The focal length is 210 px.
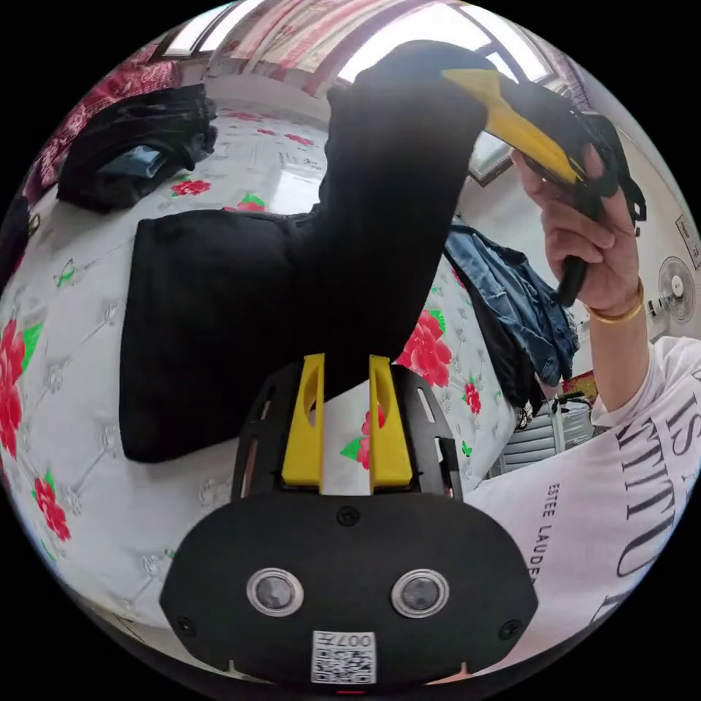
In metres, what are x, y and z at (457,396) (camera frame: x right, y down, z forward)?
(0.222, 0.081, 0.398)

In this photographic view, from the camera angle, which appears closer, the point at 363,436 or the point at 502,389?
the point at 363,436

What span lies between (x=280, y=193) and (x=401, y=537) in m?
0.542

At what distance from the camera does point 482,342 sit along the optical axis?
0.591 meters

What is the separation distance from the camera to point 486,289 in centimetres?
66.4

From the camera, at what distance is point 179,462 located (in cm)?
13.1

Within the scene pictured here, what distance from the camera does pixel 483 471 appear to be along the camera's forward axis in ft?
1.199

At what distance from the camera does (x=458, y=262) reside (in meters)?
0.716

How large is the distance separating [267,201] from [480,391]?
2.147 feet

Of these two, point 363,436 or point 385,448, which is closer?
point 385,448

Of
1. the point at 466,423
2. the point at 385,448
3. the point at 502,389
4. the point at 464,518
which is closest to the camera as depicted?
the point at 464,518

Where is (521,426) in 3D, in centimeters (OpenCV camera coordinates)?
(64.5, 26.1, 60.4)

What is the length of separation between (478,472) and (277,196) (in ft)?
2.406

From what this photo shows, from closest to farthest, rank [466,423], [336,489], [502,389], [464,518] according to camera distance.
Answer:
[464,518] → [336,489] → [466,423] → [502,389]

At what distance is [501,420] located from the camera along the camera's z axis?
0.495m

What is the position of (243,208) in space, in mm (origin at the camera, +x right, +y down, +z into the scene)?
(-197, -269, 282)

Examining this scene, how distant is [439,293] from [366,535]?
591 mm

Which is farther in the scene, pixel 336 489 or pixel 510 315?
pixel 510 315

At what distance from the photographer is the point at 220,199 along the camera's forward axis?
261 millimetres

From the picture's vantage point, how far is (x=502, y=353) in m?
0.605

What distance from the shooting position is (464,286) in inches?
27.69

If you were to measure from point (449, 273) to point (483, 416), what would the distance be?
506 mm

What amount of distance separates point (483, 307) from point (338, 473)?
741 millimetres
